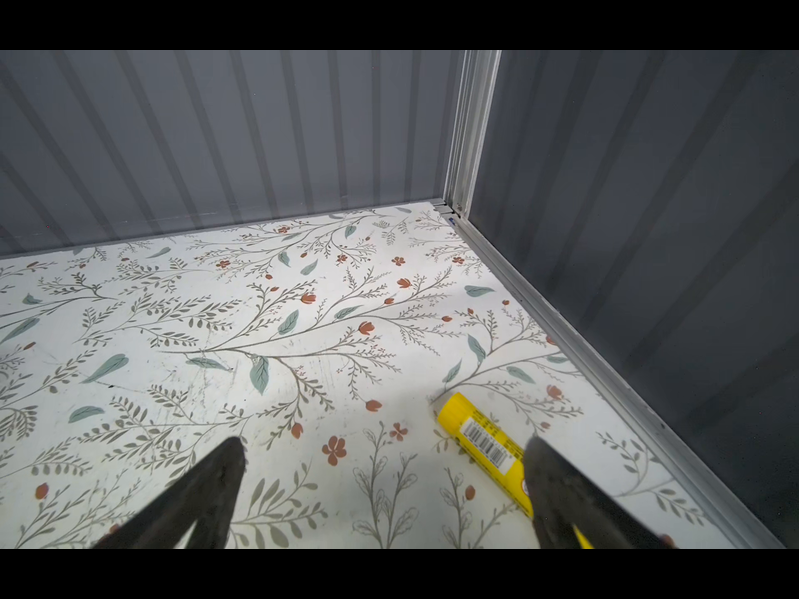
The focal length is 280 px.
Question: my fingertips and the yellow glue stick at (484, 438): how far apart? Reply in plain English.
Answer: About 0.108 m straight-line.

